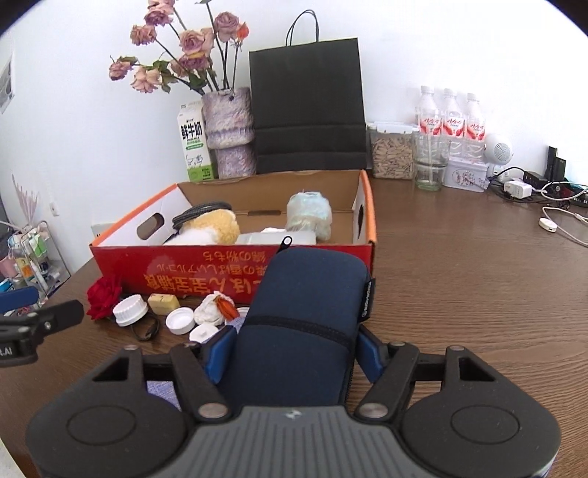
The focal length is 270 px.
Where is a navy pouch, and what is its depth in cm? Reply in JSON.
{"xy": [294, 347], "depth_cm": 11.2}
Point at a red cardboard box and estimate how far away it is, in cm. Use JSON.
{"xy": [129, 251], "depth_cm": 25.3}
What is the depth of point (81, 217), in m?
1.050
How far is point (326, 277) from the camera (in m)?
0.136
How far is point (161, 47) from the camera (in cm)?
56.3
